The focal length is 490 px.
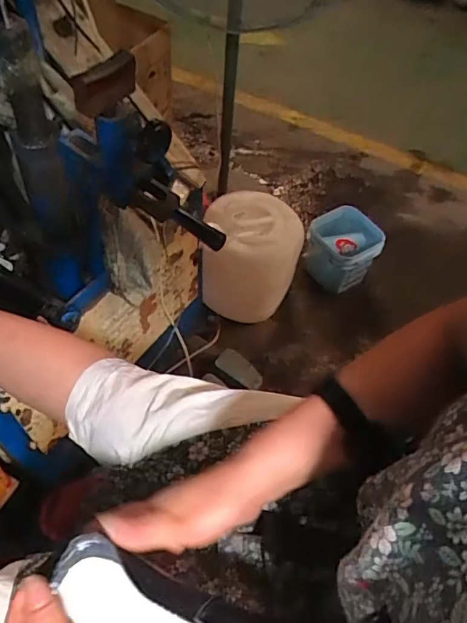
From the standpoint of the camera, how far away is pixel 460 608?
8.61 inches

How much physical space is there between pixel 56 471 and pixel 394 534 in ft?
3.194

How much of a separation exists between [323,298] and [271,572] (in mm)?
1313

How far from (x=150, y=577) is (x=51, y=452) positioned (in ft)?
2.601

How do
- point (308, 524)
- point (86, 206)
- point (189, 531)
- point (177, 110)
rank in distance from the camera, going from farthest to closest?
point (177, 110) > point (86, 206) > point (308, 524) > point (189, 531)

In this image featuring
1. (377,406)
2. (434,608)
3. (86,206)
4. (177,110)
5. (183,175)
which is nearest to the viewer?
(434,608)

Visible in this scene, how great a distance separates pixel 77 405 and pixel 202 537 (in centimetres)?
26.6

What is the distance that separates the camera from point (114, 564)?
35.3 cm

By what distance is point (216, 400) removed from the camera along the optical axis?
1.853 ft

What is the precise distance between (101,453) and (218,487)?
24.5 cm

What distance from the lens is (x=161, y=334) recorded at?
1.262 meters

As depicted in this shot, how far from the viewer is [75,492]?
120.3 cm

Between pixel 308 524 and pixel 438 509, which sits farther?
pixel 308 524

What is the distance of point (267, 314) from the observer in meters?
1.658

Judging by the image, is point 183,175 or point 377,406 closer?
point 377,406

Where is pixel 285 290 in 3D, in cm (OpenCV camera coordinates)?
(16.6, -6.9, 156.0)

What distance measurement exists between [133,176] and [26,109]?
0.635ft

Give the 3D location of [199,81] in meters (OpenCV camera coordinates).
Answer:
(-0.168, -1.130, 2.390)

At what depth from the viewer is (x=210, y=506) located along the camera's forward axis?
0.371m

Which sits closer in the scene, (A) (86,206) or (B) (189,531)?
(B) (189,531)

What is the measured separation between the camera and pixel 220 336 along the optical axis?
61.01 inches

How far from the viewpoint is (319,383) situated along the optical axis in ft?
5.018

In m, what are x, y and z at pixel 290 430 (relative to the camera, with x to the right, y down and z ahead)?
(0.046, 0.096, 0.391)
